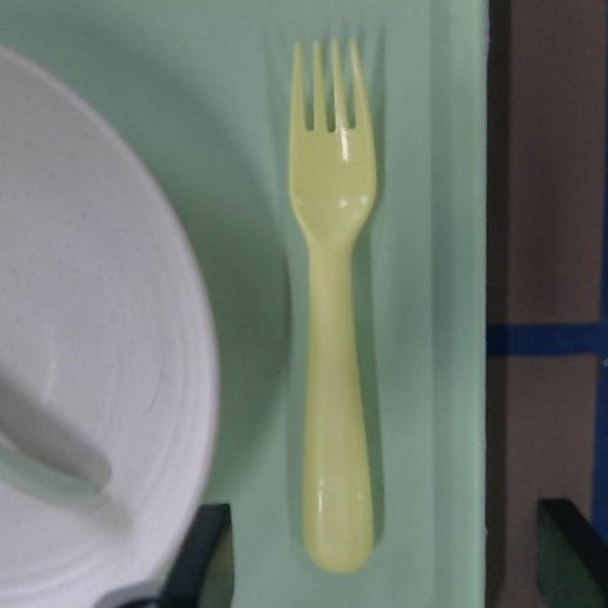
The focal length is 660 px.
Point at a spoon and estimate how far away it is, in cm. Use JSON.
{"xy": [14, 467], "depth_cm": 22.4}
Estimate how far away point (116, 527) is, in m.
0.216
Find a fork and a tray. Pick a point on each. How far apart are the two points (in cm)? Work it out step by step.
Fork: pixel (332, 155), depth ~ 20.1 cm
Tray: pixel (174, 40), depth ~ 20.6 cm
Offset in the image plane ~ 6.2 cm
Depth offset = 20.6 - 20.1 = 0.5 cm
Total distance = sqrt(offset in the image plane**2 + depth offset**2) = sqrt(6.2**2 + 0.5**2) = 6.2 cm
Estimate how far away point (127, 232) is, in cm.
20.3
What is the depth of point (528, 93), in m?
0.194
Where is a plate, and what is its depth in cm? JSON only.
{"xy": [37, 269], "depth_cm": 21.7}
